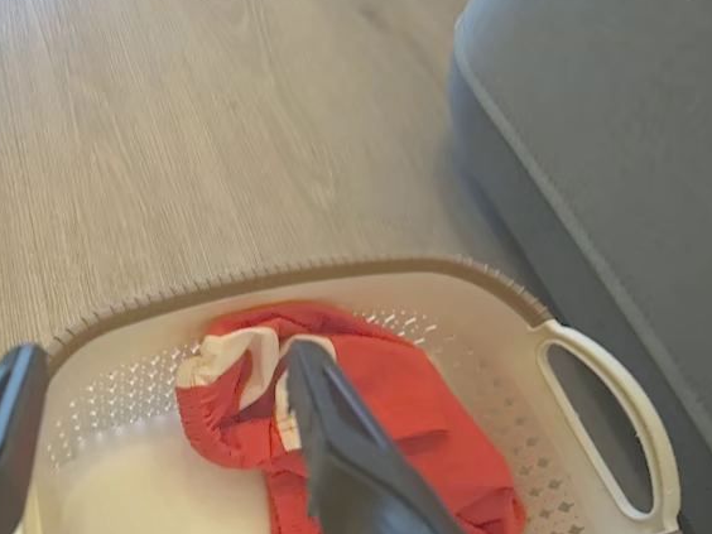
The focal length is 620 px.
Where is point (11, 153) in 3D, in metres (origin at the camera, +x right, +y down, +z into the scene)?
(-0.291, -0.100, 0.478)

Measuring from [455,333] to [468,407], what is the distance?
5.0 cm

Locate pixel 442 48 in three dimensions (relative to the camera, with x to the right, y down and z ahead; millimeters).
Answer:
(90, -241, 734)

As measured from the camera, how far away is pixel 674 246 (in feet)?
1.334

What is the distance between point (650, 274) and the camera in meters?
0.420

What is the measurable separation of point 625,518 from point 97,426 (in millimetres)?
266

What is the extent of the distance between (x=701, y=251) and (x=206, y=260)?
1.038ft

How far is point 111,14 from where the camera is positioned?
611 mm

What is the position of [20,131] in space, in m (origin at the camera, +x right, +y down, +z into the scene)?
(-0.290, -0.122, 0.493)

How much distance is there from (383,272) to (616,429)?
0.143 m

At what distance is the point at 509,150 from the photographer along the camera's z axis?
0.501m

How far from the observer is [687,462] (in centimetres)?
42.5

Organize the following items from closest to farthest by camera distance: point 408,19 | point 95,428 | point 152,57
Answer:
point 95,428 < point 152,57 < point 408,19

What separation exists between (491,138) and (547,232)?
0.085 meters

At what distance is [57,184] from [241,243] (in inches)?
6.43

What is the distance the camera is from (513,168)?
1.645 ft

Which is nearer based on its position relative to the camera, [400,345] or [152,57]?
[400,345]

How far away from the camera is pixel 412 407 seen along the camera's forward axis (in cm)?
34.7

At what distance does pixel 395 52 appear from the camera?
0.708 meters

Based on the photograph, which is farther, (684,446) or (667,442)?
(684,446)

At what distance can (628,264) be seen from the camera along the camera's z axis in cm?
43.1

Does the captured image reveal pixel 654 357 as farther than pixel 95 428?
Yes

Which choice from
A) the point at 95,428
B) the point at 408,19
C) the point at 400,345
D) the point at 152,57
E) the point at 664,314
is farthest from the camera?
the point at 408,19
